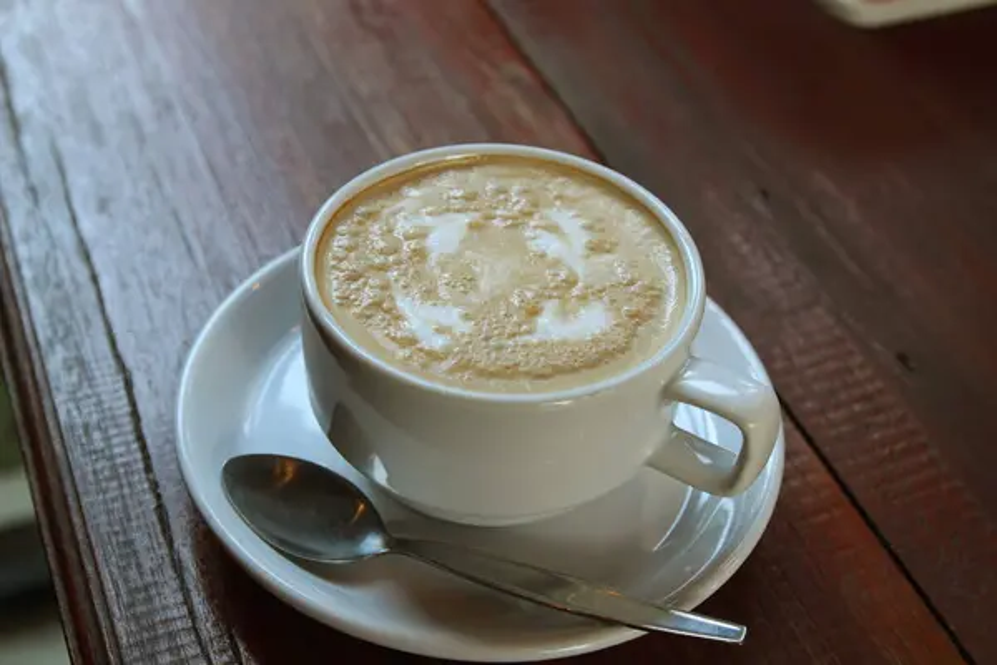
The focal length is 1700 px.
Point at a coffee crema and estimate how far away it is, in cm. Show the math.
Position in the image: (502, 276)
Edge pixels: (316, 260), (682, 290)
Span in the image = √((682 − 316)² + (290 − 260)²) = 367 px
Real span ≈ 8.9 cm
Distance = focal length × real span ÷ span in the image = 1700 × 8.9 ÷ 367 = 41.2 cm
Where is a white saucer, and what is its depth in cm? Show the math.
Position in the image: (416, 594)
Edge pixels: (181, 429), (730, 574)
Span in the image = √((730 − 181)² + (574 − 429)²) = 568 px
Real span ≈ 13.8 cm
Distance = focal length × real span ÷ span in the image = 1700 × 13.8 ÷ 568 = 41.3 cm
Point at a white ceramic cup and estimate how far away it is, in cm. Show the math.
Position in the image: (527, 429)
Edge pixels: (308, 376), (776, 433)
Span in the image = √((776 − 308)² + (433 − 376)²) = 471 px
Real span ≈ 10.8 cm
Distance = focal length × real span ÷ span in the image = 1700 × 10.8 ÷ 471 = 39.0 cm
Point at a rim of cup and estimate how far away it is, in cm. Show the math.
Position in the image: (502, 150)
Edge pixels: (303, 250), (705, 290)
Span in the image = √((705 − 303)² + (290 − 250)²) = 404 px
Real span ≈ 9.9 cm
Distance = focal length × real span ÷ span in the image = 1700 × 9.9 ÷ 404 = 41.7 cm
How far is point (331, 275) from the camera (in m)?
0.41
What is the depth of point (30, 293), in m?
0.46
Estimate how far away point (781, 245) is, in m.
0.51
